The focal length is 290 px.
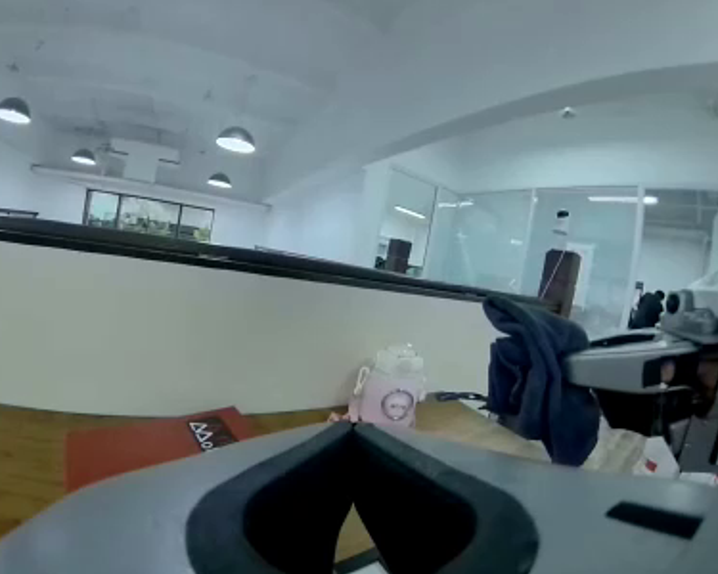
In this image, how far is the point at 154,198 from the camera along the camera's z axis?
15.255ft

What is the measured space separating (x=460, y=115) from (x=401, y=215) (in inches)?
84.19

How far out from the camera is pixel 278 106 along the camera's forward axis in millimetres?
3978

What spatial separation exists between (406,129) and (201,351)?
100.55 inches

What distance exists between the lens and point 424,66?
214.7cm

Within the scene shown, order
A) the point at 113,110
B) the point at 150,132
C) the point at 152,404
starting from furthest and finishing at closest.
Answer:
the point at 150,132, the point at 113,110, the point at 152,404

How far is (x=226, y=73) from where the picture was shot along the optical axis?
3.169 metres

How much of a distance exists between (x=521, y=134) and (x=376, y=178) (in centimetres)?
197.1

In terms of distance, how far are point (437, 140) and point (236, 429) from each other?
8.496 ft

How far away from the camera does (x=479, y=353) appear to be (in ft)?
2.683

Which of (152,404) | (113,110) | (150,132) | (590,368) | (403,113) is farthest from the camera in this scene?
(150,132)

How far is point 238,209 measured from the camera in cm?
542.9

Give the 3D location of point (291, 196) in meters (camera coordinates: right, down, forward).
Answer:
(-1.189, -1.632, 4.915)

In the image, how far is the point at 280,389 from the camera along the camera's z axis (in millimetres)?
500

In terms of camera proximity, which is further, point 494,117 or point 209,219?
point 209,219

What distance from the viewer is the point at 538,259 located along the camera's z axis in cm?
323.6

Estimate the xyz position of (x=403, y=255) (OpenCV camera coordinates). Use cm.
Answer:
(38.4, -27.5, 247.8)

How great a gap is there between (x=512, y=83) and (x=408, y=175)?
244.3cm

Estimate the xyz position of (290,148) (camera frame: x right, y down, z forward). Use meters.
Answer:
(-1.202, -2.462, 4.692)

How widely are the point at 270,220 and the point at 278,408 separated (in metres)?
5.490

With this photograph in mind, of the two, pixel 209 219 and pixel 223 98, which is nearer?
pixel 223 98

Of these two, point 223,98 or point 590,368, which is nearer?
point 590,368

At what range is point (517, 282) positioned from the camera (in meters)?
3.434
